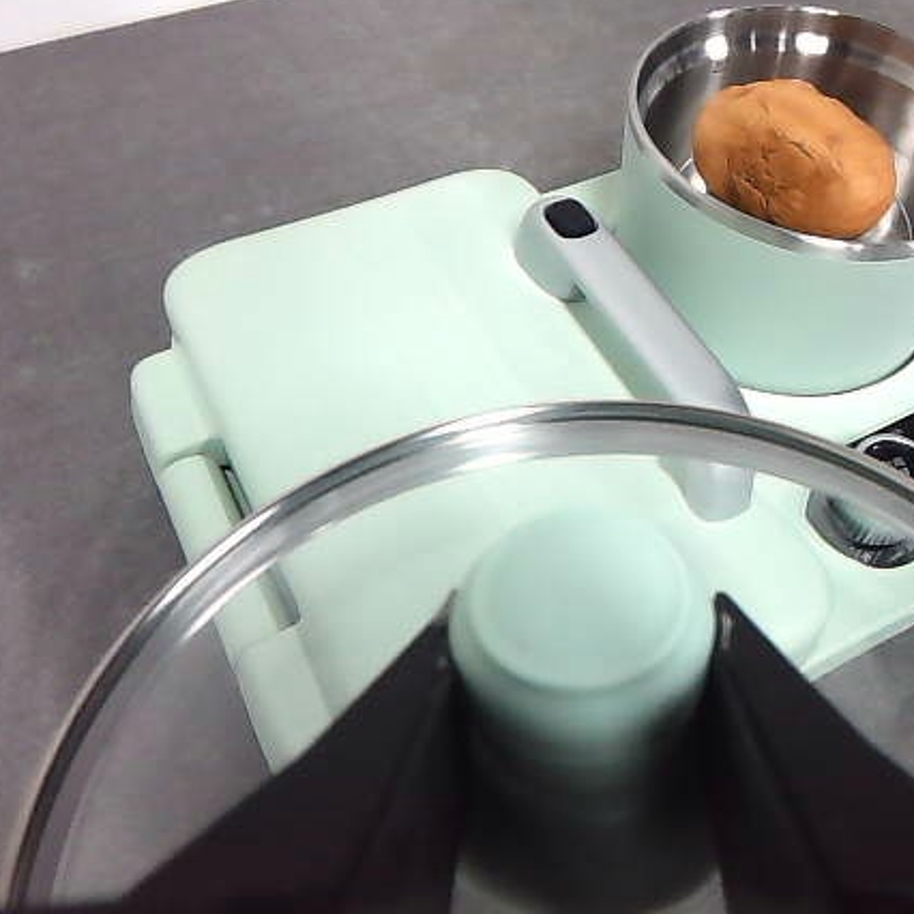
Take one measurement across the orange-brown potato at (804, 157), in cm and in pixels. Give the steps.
Physical span ≈ 8.6 cm
Edges: (695, 121), (896, 188)
Span in the image = √((896 − 695)² + (188 − 121)²) = 212 px
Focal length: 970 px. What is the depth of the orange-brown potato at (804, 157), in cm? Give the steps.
Distance = focal length × physical span / span in the image = 970 × 8.6 / 212 = 39.3 cm
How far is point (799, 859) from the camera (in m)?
0.073
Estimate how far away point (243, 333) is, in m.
0.370
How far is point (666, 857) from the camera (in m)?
0.109
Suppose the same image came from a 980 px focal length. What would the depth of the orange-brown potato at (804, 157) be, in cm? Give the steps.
Distance = focal length × physical span / span in the image = 980 × 8.6 / 212 = 39.8 cm
